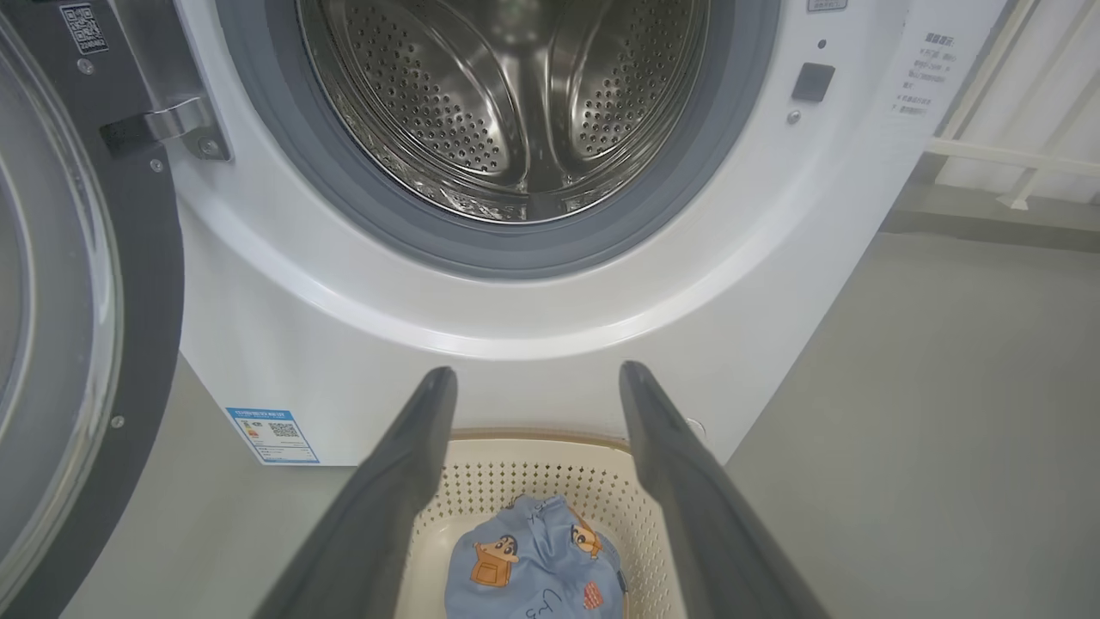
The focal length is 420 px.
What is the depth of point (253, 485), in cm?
50.3
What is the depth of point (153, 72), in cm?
22.6
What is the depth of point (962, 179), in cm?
135.8
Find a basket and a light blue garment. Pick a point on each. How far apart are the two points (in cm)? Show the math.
Basket: pixel (498, 469), depth ~ 45.8 cm
Light blue garment: pixel (525, 553), depth ~ 37.4 cm
Difference in the image plane ~ 5.8 cm
Depth difference = 45.8 - 37.4 = 8.4 cm
Distance = sqrt(difference in the image plane**2 + depth difference**2) = sqrt(5.8**2 + 8.4**2) = 10.2 cm
